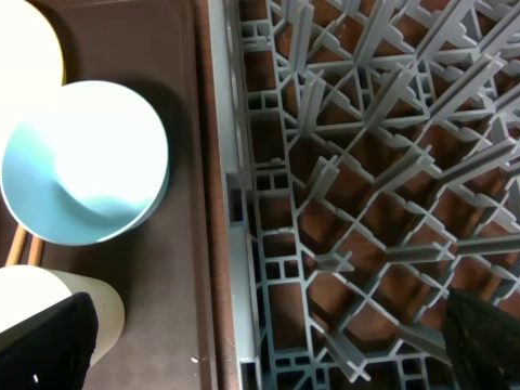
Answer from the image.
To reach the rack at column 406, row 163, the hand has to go right.
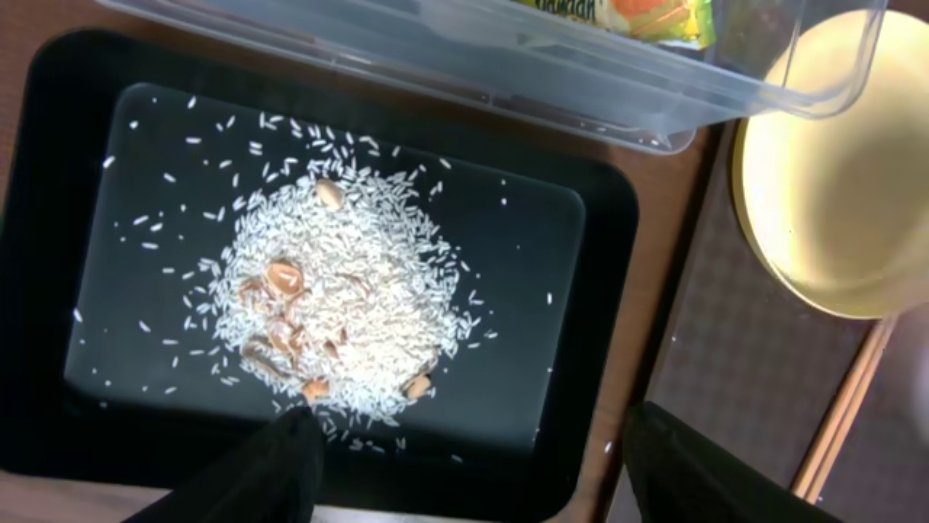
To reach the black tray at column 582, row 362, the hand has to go right.
